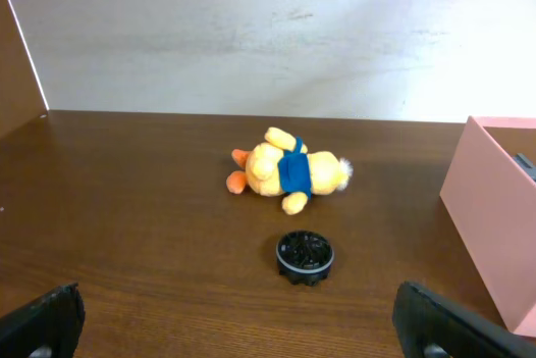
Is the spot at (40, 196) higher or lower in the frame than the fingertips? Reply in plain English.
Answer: The spot at (40, 196) is higher in the frame.
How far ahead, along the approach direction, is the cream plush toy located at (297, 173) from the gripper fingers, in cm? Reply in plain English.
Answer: The approach depth from the fingertips to the cream plush toy located at (297, 173) is about 27.1 cm.
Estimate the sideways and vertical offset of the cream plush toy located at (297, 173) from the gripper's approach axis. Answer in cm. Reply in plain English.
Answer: In gripper coordinates, pointing the fingers straight at the cream plush toy located at (297, 173) calls for a shift of 6.3 cm to the right and 8.2 cm down.
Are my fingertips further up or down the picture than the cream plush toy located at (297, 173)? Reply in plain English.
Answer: In the picture, the fingertips appear further down.
